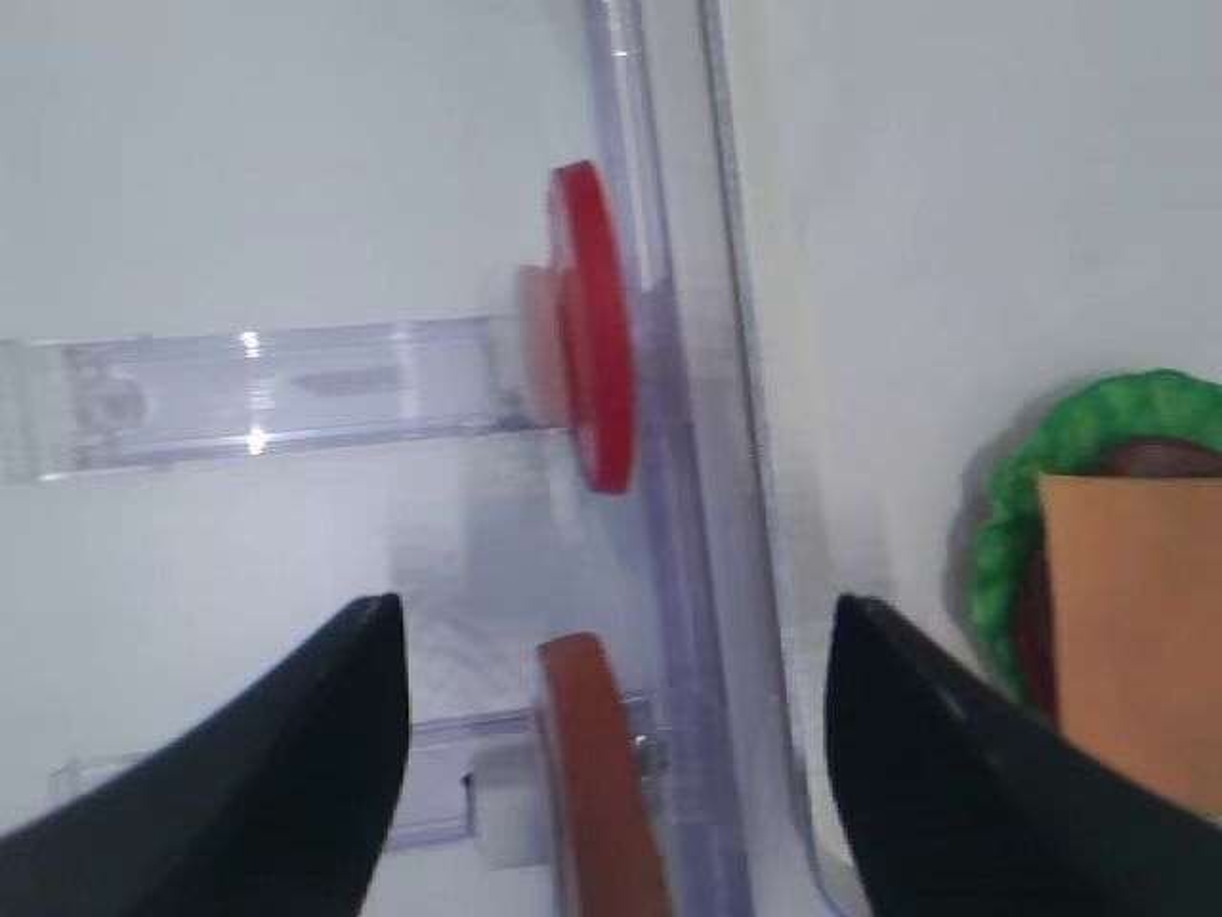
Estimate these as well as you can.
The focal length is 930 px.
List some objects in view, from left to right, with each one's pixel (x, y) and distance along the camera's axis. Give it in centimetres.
- red disc: [587, 281], 19.7 cm
- brown disc: [1032, 619], 25.9 cm

